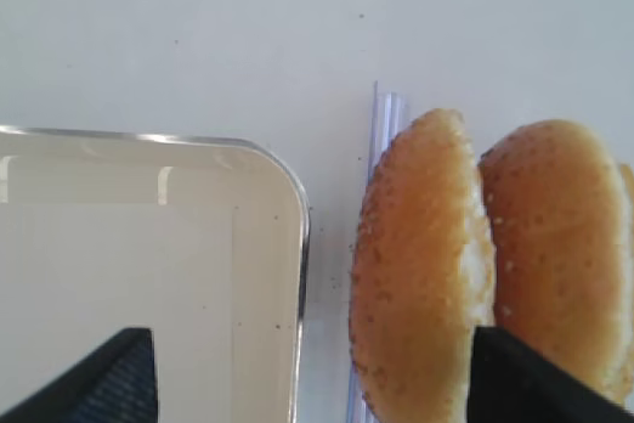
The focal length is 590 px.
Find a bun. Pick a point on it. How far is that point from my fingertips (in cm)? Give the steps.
Where the fingertips would meet: pixel (311, 366), depth ≈ 12.2 cm
Bun: pixel (424, 270), depth ≈ 13.0 cm
Ahead = object depth - fingertip depth = 13.0 - 12.2 = 0.8 cm
Right of the fingertips ≈ 2.5 cm
Down from the fingertips ≈ -2.0 cm
Distance = √(ahead² + right² + down²) = √(0.8² + 2.5² + (-2.0)²) = 3.3 cm
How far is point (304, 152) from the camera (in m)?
0.231
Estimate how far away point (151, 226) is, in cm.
23.9
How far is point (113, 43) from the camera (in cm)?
23.4
